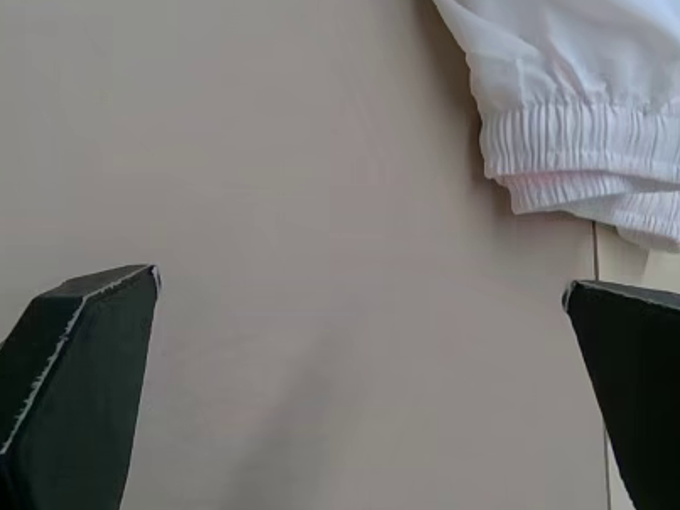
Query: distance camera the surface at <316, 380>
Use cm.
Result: 18.3 centimetres
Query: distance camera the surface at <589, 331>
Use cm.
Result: 9.8 centimetres
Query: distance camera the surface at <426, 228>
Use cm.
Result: 22.4 centimetres
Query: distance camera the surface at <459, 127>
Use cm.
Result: 24.5 centimetres
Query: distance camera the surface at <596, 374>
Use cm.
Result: 9.6 centimetres
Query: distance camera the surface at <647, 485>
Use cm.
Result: 8.2 centimetres
